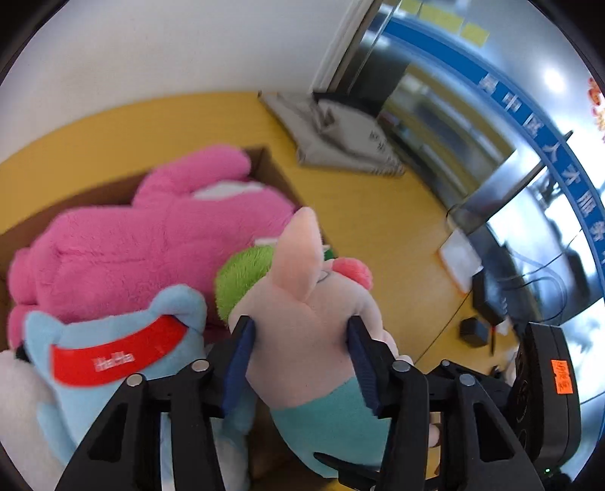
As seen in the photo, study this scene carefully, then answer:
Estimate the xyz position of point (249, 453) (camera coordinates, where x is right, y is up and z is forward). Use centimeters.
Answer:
(-4.9, -19.4, 16.9)

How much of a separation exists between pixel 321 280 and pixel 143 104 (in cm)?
65.2

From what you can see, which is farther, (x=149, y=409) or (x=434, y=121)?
(x=434, y=121)

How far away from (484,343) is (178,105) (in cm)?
87.3

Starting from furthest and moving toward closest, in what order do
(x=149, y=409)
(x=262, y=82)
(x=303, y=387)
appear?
(x=262, y=82), (x=303, y=387), (x=149, y=409)

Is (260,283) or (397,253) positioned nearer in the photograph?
(260,283)

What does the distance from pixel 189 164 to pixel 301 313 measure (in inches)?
7.24

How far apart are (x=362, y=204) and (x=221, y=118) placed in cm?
37.4

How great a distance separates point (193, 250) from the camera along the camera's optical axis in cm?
14.9

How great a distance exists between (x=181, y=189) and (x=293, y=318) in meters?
0.158

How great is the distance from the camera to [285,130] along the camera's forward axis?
0.496 m

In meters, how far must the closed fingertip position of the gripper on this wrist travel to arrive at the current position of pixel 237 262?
0.049

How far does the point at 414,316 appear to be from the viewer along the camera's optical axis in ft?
1.119

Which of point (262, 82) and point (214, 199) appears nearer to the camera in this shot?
point (214, 199)

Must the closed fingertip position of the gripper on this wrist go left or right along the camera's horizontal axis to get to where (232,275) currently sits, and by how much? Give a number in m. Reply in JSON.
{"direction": "left", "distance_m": 0.038}

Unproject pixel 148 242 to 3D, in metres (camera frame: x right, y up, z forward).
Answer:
(-0.110, 0.013, 0.144)

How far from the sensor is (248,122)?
1.536ft

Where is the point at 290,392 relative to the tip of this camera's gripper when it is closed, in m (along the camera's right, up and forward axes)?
(-0.005, -0.037, -0.019)

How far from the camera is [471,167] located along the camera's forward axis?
1.534ft

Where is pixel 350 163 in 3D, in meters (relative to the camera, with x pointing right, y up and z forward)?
(0.114, 0.214, 0.474)

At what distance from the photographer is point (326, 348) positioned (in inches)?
4.32

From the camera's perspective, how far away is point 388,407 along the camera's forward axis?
6.1cm

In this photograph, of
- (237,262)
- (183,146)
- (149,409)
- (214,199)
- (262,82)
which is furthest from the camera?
(262,82)

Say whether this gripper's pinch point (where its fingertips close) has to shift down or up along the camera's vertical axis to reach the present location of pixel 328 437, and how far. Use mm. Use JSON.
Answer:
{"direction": "down", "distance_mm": 65}

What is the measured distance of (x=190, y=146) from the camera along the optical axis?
36.2 cm

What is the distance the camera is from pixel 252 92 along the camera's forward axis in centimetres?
58.5

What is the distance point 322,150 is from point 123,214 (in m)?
0.397
